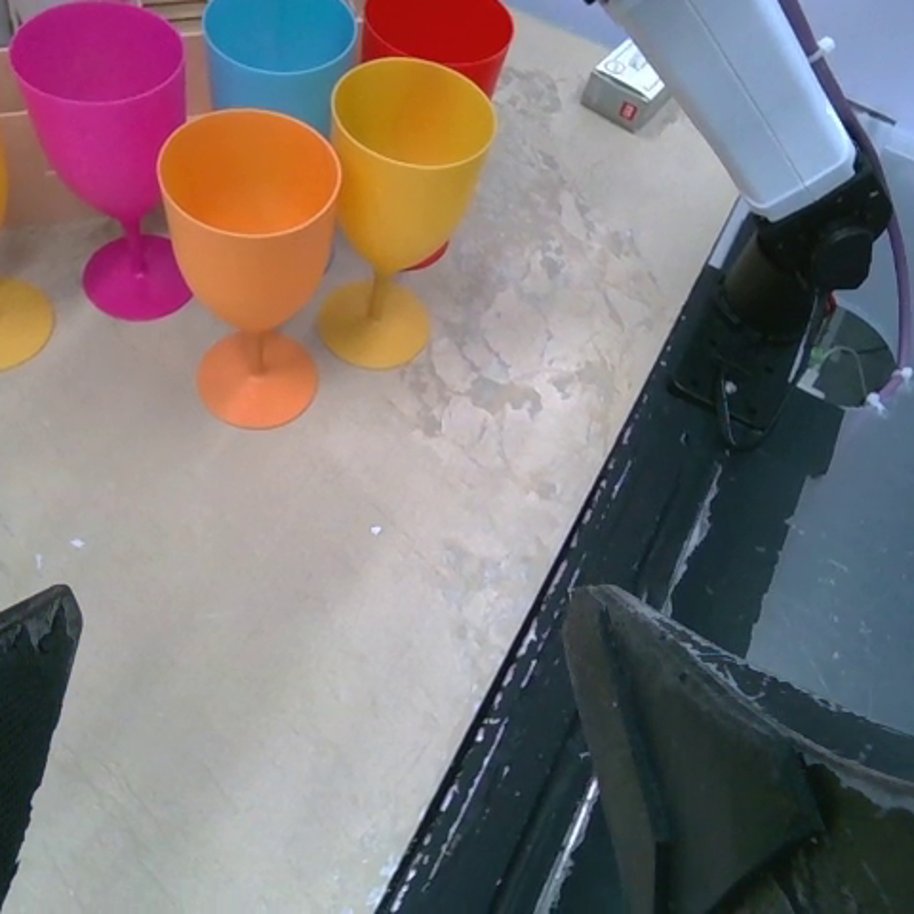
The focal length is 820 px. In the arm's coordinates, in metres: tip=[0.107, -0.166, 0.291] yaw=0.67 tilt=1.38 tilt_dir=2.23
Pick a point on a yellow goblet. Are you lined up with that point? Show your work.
Yellow goblet: pixel (412, 113)
Going straight down, the gripper lands at: (308, 824)
Offset right in the image ≈ 0.036 m
Offset up in the image ≈ 0.334 m
Image right, in the arm's axes = (cos(yaw), sin(yaw)) = (cos(0.67), sin(0.67)) = (0.784, 0.621)
Image up, in the arm's axes = (-sin(yaw), cos(yaw)) = (-0.621, 0.784)
Move = offset right × image right + offset up × image up = 0.036 × (0.784, 0.621) + 0.334 × (-0.621, 0.784) = (-0.179, 0.284) m
New position = tip + move = (0.107, -0.166) + (-0.179, 0.284) = (-0.072, 0.118) m
Distance to move = √((-0.179)² + 0.284²) = 0.336 m
Lined up (within 0.02 m)? 0.336 ≥ 0.02, so no
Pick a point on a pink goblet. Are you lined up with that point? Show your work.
Pink goblet: pixel (98, 52)
Going straight down, the gripper lands at: (308, 824)
Offset right in the image ≈ -0.132 m
Offset up in the image ≈ 0.355 m
Image right, in the arm's axes = (cos(yaw), sin(yaw)) = (cos(0.67), sin(0.67)) = (0.784, 0.621)
Image up, in the arm's axes = (-sin(yaw), cos(yaw)) = (-0.621, 0.784)
Move = offset right × image right + offset up × image up = -0.132 × (0.784, 0.621) + 0.355 × (-0.621, 0.784) = (-0.324, 0.196) m
New position = tip + move = (0.107, -0.166) + (-0.324, 0.196) = (-0.217, 0.030) m
Distance to move = √((-0.324)² + 0.196²) = 0.379 m
Lined up (within 0.02 m)? 0.379 ≥ 0.02, so no
